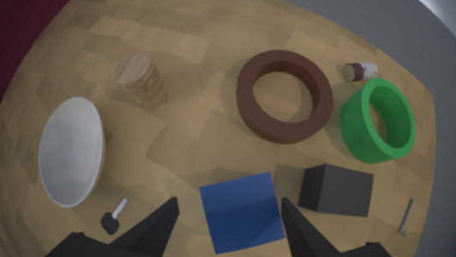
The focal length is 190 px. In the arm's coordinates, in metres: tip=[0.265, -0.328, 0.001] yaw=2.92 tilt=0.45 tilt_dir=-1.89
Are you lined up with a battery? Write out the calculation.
Battery: at (360, 71)
Spot straight below the gripper: (228, 206)
Gap right in the image: about 0.172 m
Gap up in the image: about 0.147 m
Image right, in the arm's axes = (cos(yaw), sin(yaw)) = (cos(2.92), sin(2.92)) = (-0.976, 0.220)
Image up, in the arm's axes = (-sin(yaw), cos(yaw)) = (-0.220, -0.976)
Move = gap right * image right + gap up * image up = 0.172 * (-0.976, 0.220) + 0.147 * (-0.220, -0.976) = (-0.200, -0.106) m
Target = tip + move = (0.265, -0.328) + (-0.200, -0.106) = (0.065, -0.434) m
Length of the move = sqrt((-0.200)^2 + (-0.106)^2) = 0.226 m
Lined up (within 0.02 m)? 0.226 >= 0.02, so no
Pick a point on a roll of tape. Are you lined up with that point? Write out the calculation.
Roll of tape: at (363, 127)
Spot straight below the gripper: (228, 206)
Gap right in the image: about 0.135 m
Gap up in the image: about 0.064 m
Image right, in the arm's axes = (cos(yaw), sin(yaw)) = (cos(2.92), sin(2.92)) = (-0.976, 0.220)
Image up, in the arm's axes = (-sin(yaw), cos(yaw)) = (-0.220, -0.976)
Move = gap right * image right + gap up * image up = 0.135 * (-0.976, 0.220) + 0.064 * (-0.220, -0.976) = (-0.146, -0.033) m
Target = tip + move = (0.265, -0.328) + (-0.146, -0.033) = (0.119, -0.361) m
Length of the move = sqrt((-0.146)^2 + (-0.033)^2) = 0.150 m
Lined up (within 0.02 m)? 0.150 >= 0.02, so no
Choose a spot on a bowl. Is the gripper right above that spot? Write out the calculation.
Bowl: at (72, 152)
Spot straight below the gripper: (228, 206)
Gap right in the image: about -0.217 m
Gap up in the image: about 0.040 m
Image right, in the arm's axes = (cos(yaw), sin(yaw)) = (cos(2.92), sin(2.92)) = (-0.976, 0.220)
Image up, in the arm's axes = (-sin(yaw), cos(yaw)) = (-0.220, -0.976)
Move = gap right * image right + gap up * image up = -0.217 * (-0.976, 0.220) + 0.040 * (-0.220, -0.976) = (0.203, -0.087) m
Target = tip + move = (0.265, -0.328) + (0.203, -0.087) = (0.468, -0.415) m
Length of the move = sqrt(0.203^2 + (-0.087)^2) = 0.221 m
Lined up (within 0.02 m)? 0.221 >= 0.02, so no
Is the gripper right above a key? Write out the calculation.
Key: at (111, 219)
Spot straight below the gripper: (228, 206)
Gap right in the image: about -0.138 m
Gap up in the image: about -0.034 m
Image right, in the arm's axes = (cos(yaw), sin(yaw)) = (cos(2.92), sin(2.92)) = (-0.976, 0.220)
Image up, in the arm's axes = (-sin(yaw), cos(yaw)) = (-0.220, -0.976)
Move = gap right * image right + gap up * image up = -0.138 * (-0.976, 0.220) + (-0.034) * (-0.220, -0.976) = (0.142, 0.003) m
Target = tip + move = (0.265, -0.328) + (0.142, 0.003) = (0.407, -0.325) m
Length of the move = sqrt(0.142^2 + 0.003^2) = 0.142 m
Lined up (within 0.02 m)? 0.142 >= 0.02, so no
